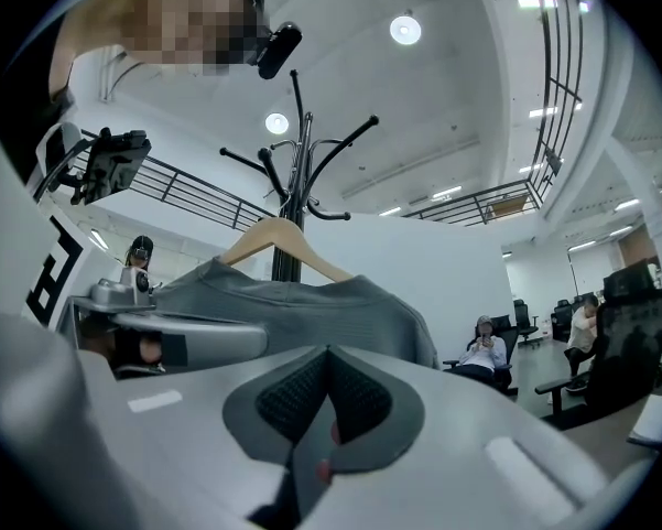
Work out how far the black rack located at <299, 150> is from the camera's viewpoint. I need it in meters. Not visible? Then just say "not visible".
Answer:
0.38
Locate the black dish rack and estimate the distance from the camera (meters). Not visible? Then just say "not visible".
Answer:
not visible
